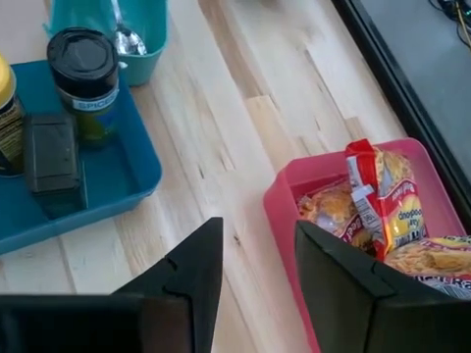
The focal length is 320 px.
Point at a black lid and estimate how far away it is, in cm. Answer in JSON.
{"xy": [80, 49], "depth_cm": 21.2}
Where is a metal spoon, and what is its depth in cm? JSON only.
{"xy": [129, 42], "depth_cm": 32.4}
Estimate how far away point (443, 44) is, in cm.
220.1
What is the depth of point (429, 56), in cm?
209.8
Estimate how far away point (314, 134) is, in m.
0.39
